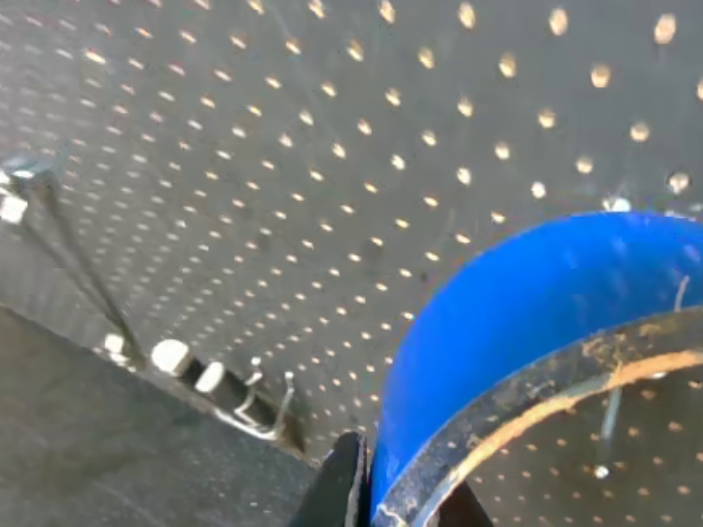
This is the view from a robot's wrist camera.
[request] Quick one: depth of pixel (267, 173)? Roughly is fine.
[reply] 25 cm
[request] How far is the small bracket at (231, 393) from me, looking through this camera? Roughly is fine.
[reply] 29 cm
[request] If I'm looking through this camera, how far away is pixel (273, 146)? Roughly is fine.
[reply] 23 cm
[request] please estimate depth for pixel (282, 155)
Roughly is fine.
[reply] 23 cm
